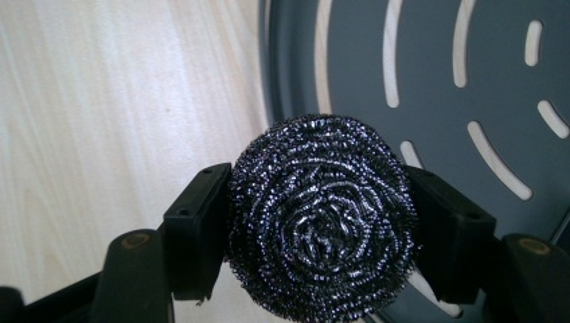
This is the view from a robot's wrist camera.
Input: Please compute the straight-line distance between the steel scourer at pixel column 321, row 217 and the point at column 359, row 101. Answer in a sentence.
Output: I'd say 12.2 cm.
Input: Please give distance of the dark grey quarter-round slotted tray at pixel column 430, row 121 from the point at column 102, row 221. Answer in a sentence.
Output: That's roughly 21.2 cm.
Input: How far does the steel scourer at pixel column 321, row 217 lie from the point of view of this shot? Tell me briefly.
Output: Maybe 6.6 cm.
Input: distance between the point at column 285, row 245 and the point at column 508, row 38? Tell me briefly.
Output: 18.6 cm
